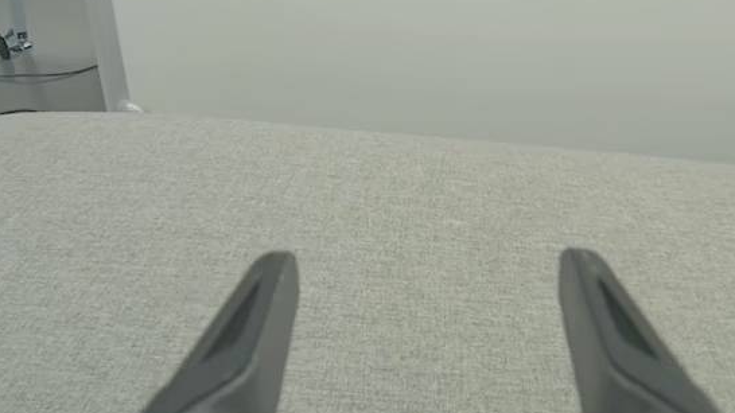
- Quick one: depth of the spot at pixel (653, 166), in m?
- around 0.423 m
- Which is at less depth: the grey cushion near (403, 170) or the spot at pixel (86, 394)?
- the spot at pixel (86, 394)
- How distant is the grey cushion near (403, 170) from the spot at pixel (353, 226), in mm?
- around 72 mm
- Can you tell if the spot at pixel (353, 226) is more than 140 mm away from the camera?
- yes
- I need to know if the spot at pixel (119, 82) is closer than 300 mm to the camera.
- no
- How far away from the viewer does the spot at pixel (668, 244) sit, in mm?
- around 327 mm
